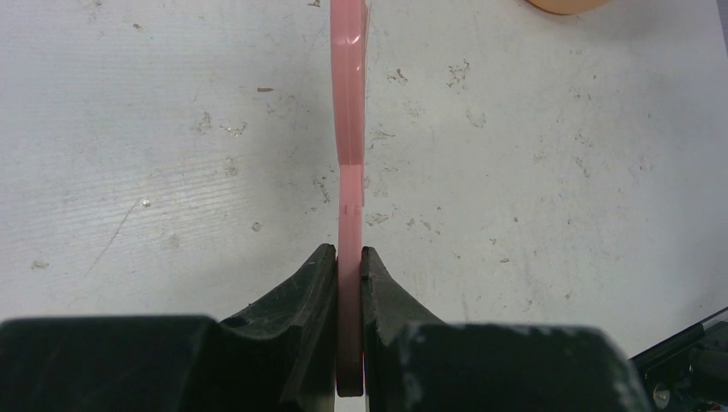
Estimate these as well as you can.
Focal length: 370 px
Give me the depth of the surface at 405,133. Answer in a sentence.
The depth is 34.2 cm.
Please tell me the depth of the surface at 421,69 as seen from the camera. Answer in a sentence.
It's about 35.4 cm away.
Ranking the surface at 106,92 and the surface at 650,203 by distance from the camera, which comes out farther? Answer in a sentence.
The surface at 650,203 is more distant.
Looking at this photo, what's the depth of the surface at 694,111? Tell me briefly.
Close to 52.0 cm.
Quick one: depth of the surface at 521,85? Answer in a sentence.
The surface at 521,85 sits about 40.0 cm away.
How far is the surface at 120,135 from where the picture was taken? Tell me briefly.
About 25.7 cm.
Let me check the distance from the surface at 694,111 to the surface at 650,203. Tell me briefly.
17.6 cm
